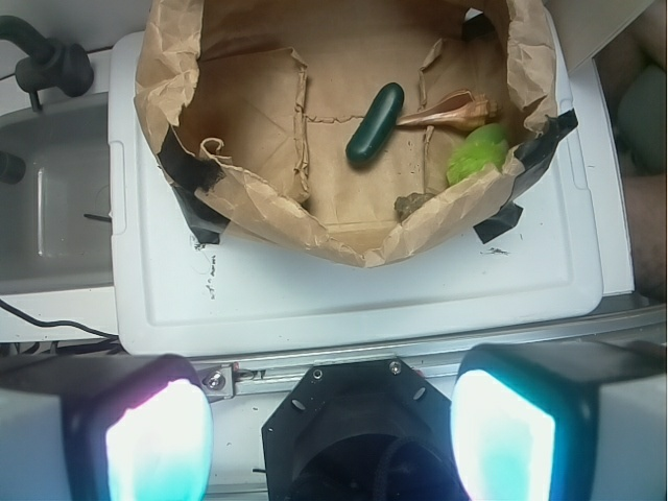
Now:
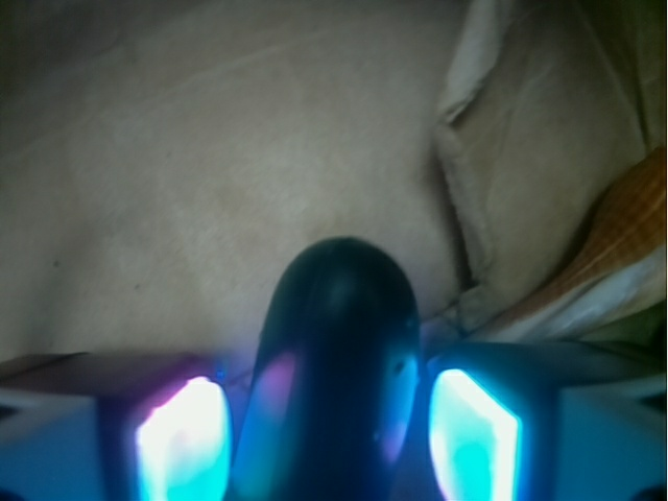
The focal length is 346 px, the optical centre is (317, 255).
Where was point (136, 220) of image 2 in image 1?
[352, 76]
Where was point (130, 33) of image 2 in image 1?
[363, 36]
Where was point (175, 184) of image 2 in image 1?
[363, 71]
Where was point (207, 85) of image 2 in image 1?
[376, 52]
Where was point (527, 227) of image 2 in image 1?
[436, 100]
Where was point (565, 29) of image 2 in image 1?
[463, 60]
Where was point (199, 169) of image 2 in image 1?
[369, 70]
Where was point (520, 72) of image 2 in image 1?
[446, 67]
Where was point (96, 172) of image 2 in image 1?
[346, 63]
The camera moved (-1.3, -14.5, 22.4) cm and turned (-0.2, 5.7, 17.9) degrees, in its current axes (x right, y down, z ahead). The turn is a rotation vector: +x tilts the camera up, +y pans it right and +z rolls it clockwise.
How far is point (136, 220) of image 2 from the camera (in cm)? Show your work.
In image 1: (352, 76)
Lens distortion: small
With the camera's turn undone = (352, 76) rotated by (0.2, -5.7, -17.9) degrees = (261, 77)
Shift in y = 77 - 220 = -143 px
Pixels from centre = 77 - 255 = -178 px
Depth = (focal length · move down - pixels from centre · move ahead) / shift = (346 · (-14.5) - (-178) · 22.4) / (-143) = (-5017 - (-3987.2)) / (-143) = -1029.8 / (-143) = 7.2 cm
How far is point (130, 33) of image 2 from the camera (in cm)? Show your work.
In image 1: (363, 36)
Lens distortion: too large to triangulate
Estimated depth ≈ 6.2 cm
